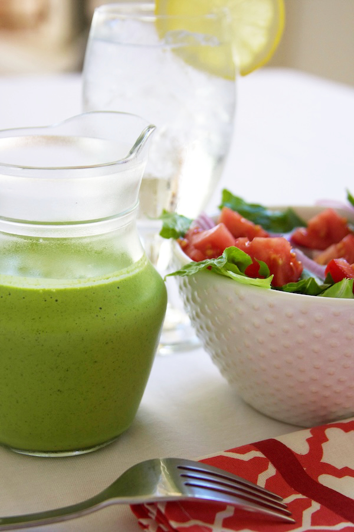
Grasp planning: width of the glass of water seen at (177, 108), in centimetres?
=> 7.3 cm
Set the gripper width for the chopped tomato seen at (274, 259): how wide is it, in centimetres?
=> 1.9 cm
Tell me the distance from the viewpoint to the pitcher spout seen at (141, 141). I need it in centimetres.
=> 37.5 cm
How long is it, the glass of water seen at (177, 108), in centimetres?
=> 16.8 cm
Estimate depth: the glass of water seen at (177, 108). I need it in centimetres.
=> 48.4 cm
